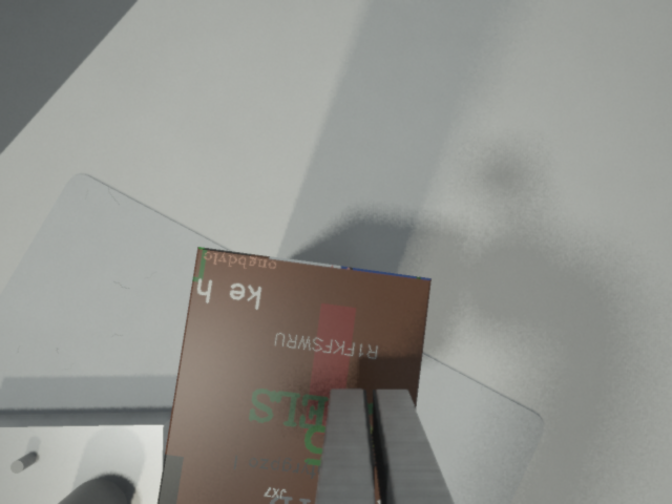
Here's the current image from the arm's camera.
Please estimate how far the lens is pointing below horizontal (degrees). 85°
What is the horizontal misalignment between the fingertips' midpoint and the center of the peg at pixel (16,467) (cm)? 23 centimetres
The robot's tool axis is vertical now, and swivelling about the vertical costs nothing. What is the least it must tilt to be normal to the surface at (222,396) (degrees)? 0°
